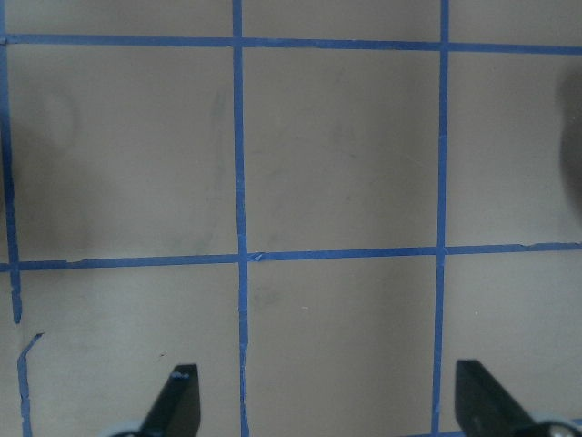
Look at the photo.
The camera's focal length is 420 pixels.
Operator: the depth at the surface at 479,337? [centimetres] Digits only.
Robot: 53.0
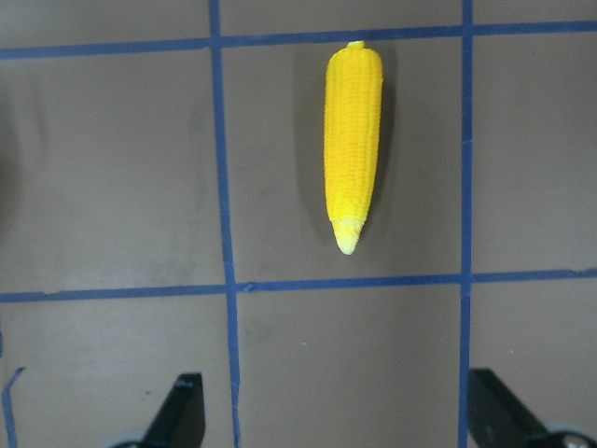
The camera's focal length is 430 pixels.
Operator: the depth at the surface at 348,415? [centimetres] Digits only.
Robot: 45.9
